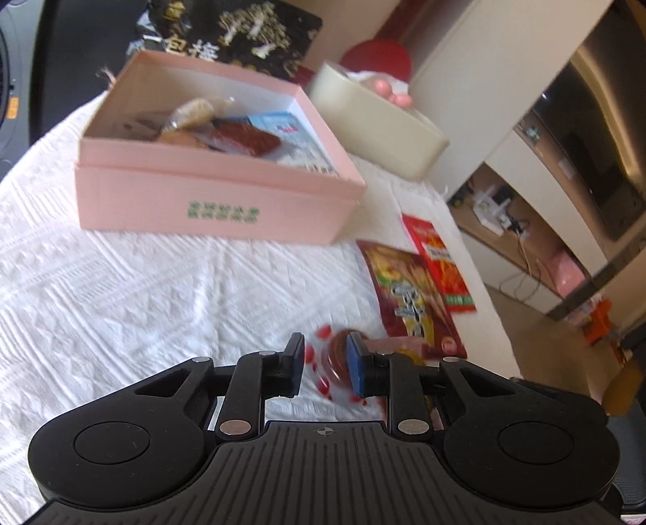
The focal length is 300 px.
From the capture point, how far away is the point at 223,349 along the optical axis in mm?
158

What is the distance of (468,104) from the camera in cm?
87.2

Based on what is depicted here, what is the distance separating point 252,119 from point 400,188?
252mm

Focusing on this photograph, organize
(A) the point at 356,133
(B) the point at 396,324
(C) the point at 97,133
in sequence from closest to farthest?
(C) the point at 97,133 < (B) the point at 396,324 < (A) the point at 356,133

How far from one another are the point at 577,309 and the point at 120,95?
3.193 metres

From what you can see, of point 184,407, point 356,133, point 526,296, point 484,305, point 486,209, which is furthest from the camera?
point 526,296

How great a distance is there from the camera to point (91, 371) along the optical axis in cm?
11.0

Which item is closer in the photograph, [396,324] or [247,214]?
[247,214]

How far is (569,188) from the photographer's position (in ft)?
4.086

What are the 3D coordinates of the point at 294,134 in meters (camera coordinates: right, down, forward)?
(-0.027, -0.122, 0.261)

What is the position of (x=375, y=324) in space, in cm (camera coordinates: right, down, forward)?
(4.0, 4.4, 23.1)

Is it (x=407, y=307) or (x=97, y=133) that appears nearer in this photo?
(x=97, y=133)

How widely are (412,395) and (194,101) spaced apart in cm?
25.5

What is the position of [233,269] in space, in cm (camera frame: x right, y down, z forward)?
(-6.0, 0.2, 19.7)

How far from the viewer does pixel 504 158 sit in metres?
1.047

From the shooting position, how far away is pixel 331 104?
372mm

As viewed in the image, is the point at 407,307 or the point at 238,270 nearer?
the point at 238,270

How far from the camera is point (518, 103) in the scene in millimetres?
836

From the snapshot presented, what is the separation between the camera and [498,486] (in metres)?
0.039

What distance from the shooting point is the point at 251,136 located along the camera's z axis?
22.7 centimetres

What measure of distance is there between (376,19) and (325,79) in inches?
19.58

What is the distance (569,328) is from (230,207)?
11.151 ft

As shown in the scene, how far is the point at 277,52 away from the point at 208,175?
272 mm
